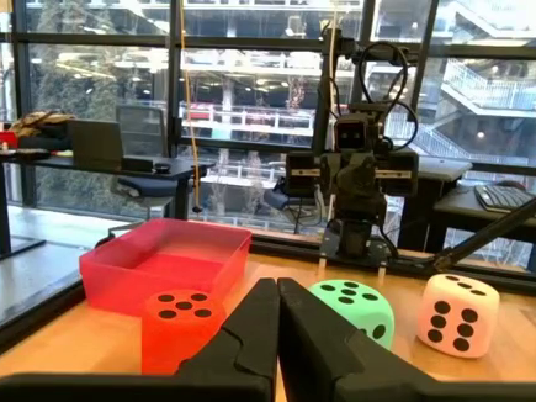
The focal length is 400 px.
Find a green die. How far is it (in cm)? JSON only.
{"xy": [357, 302], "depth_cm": 40.1}
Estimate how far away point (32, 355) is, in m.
0.424
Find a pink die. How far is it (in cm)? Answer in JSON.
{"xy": [458, 310], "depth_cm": 46.1}
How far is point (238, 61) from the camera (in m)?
2.412
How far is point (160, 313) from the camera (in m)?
0.377
